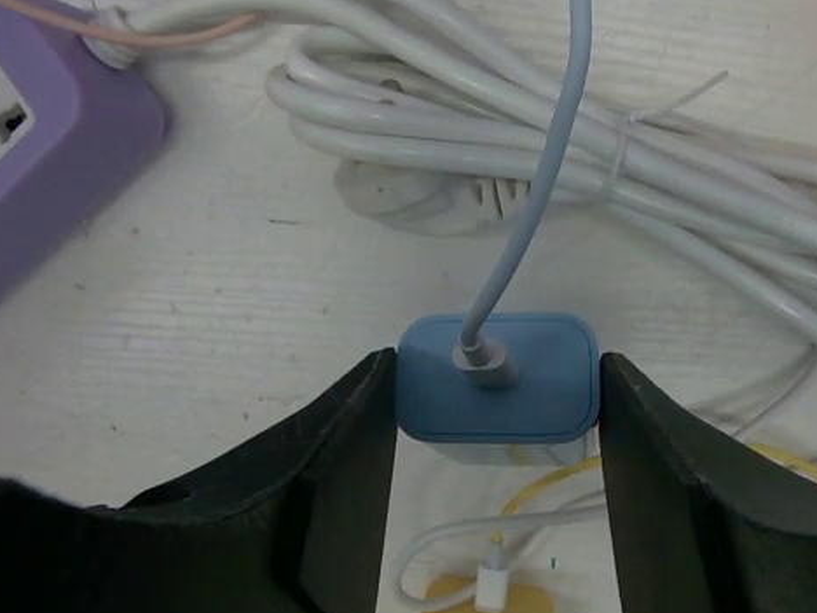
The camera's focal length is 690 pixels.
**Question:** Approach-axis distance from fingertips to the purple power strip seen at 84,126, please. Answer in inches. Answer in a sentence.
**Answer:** In the gripper's forward direction, the gap from the tips to the purple power strip seen at 84,126 measures 2.3 in.

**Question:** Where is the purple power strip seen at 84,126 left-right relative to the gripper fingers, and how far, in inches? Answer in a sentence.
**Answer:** The lateral shift required before the jaws line up with the purple power strip seen at 84,126 is 4.1 in left.

